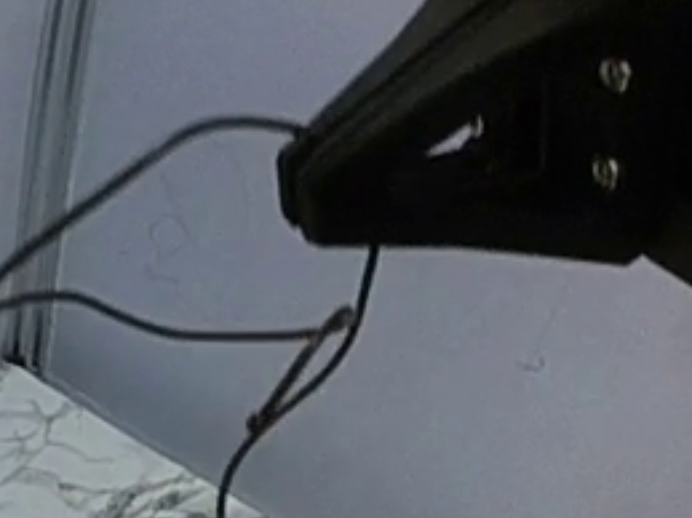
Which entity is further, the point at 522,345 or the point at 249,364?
the point at 249,364

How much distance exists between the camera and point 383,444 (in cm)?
66.9

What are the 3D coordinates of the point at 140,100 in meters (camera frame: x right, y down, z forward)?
(-0.168, -0.131, 0.720)

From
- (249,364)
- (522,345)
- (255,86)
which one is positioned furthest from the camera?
(249,364)

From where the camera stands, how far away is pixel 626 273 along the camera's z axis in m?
0.56

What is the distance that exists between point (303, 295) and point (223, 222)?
0.09 metres

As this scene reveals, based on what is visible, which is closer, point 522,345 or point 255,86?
point 522,345

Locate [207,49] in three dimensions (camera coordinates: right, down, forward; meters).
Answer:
(-0.106, -0.162, 0.679)

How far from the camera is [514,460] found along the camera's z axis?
2.032 ft

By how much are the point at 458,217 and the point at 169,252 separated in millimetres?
591

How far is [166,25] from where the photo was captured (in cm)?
69.4

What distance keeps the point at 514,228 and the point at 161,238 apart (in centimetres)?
59.2

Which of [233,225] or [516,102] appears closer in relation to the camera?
[516,102]

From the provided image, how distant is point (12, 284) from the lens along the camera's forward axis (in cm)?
79.1

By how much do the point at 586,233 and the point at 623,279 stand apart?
40.7 centimetres

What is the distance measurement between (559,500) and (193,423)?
0.32m

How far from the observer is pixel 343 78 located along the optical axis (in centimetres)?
62.8

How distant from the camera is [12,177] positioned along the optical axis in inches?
29.37

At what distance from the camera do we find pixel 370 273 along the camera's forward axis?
0.64m

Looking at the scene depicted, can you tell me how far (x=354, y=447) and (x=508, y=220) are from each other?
537 mm

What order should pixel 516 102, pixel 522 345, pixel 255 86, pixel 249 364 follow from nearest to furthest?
pixel 516 102 → pixel 522 345 → pixel 255 86 → pixel 249 364

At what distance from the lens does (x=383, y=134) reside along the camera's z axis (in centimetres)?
14.9

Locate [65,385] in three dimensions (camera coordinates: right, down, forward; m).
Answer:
(-0.265, 0.119, 0.819)
